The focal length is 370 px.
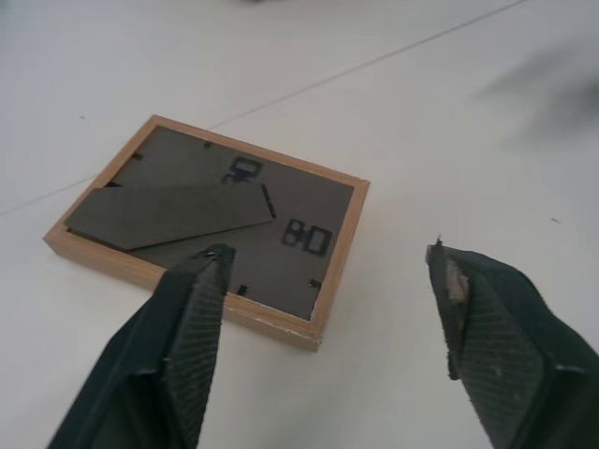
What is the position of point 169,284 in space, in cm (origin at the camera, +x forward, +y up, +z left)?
(7.6, -1.2, 2.7)

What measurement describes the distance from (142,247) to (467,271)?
0.173 m

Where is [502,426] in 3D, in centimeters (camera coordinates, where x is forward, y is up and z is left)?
(6.8, -3.8, -3.8)

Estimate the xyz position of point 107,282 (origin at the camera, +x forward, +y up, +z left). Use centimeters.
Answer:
(20.7, -3.2, 10.9)

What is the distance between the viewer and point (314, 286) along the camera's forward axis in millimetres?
201

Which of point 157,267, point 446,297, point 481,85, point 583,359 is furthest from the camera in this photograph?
point 481,85

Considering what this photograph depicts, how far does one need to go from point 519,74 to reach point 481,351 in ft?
1.248

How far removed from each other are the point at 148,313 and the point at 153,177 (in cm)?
18.3

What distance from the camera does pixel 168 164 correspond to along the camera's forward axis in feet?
0.788

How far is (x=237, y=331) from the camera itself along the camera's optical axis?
201 millimetres

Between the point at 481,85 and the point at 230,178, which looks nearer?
the point at 230,178

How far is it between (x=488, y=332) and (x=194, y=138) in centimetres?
22.7

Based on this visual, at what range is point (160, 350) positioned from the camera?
0.061m

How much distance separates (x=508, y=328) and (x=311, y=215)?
0.544 feet

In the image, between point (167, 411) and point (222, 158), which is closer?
point (167, 411)

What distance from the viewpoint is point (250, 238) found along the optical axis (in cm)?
21.5

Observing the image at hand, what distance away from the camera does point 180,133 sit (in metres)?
0.256

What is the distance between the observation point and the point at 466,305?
0.082 metres

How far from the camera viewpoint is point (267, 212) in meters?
0.224

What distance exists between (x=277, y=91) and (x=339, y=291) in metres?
0.186

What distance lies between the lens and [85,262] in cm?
20.6

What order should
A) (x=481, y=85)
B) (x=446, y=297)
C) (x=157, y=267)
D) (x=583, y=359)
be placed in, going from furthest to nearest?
(x=481, y=85), (x=157, y=267), (x=446, y=297), (x=583, y=359)
